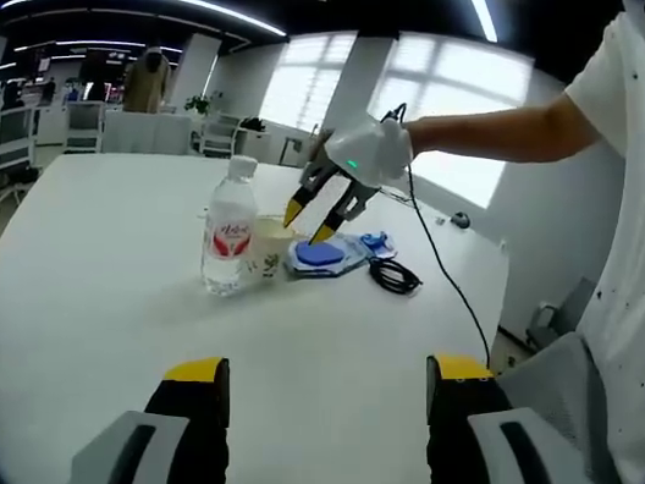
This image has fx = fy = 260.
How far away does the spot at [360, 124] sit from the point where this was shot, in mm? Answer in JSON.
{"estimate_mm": 242}
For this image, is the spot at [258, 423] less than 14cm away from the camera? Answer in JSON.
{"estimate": false}
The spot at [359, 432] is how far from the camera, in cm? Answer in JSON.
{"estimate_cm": 19.8}
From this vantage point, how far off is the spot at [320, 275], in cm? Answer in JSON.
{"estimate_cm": 44.9}
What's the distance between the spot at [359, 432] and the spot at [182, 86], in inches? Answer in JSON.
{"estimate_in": 243.3}
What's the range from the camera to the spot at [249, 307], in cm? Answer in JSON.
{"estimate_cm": 31.8}
